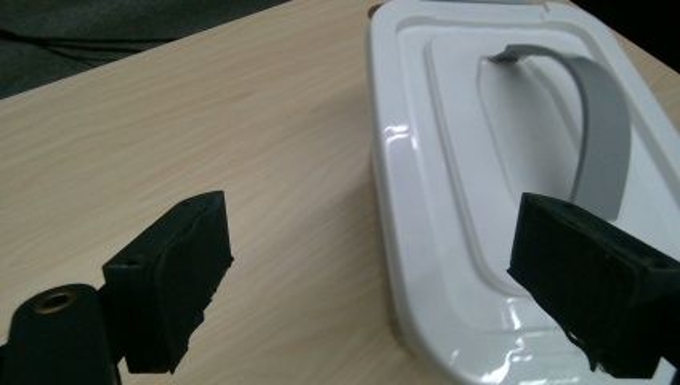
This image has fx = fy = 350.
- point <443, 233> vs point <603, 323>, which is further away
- Point <443, 233>.
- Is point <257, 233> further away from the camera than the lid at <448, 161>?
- Yes.
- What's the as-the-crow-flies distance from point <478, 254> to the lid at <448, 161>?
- About 2.0 inches.
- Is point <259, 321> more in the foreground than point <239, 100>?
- Yes.
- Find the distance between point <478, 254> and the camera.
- About 6.5 inches.
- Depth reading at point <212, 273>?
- About 3.2 inches.
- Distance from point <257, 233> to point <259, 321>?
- About 2.8 inches.
